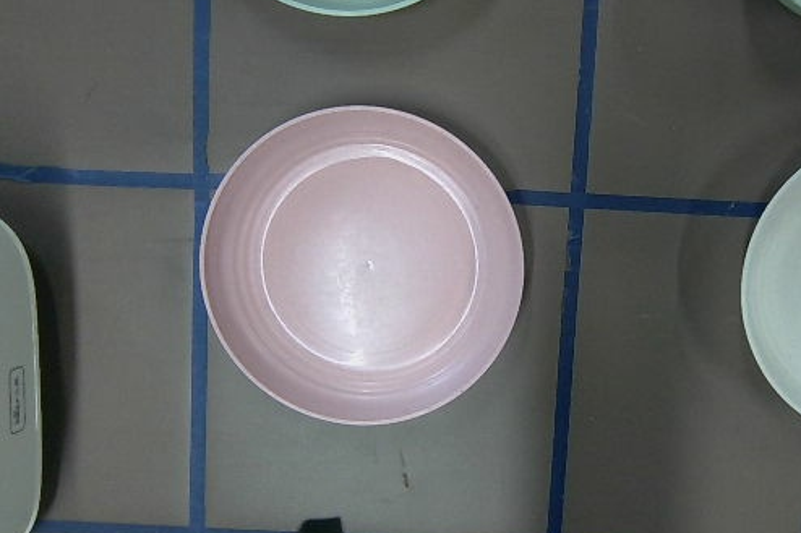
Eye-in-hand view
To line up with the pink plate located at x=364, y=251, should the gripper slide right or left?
Left.

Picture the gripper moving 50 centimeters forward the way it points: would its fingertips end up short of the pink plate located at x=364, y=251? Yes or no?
No.

